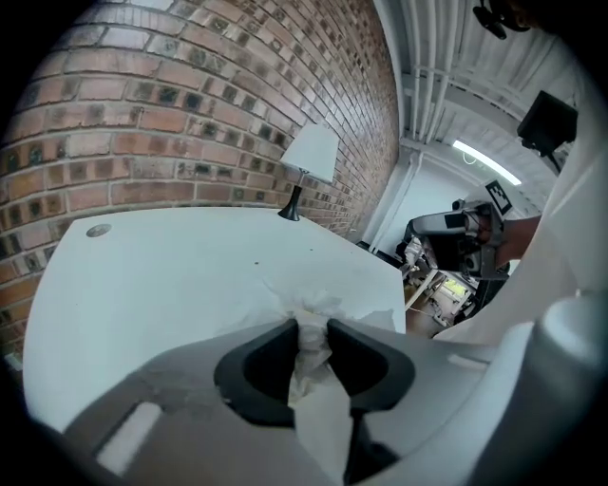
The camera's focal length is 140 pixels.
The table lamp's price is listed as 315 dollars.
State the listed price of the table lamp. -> The table lamp is listed at 315 dollars.
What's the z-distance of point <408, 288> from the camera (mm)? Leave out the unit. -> 2271
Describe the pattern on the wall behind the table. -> Rows of reddish bricks with pale mortar lines
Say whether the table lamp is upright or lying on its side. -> Upright
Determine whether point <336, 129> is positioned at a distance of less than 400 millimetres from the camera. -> No
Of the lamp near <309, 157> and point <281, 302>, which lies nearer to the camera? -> point <281, 302>
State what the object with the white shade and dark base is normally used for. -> Lighting up a space
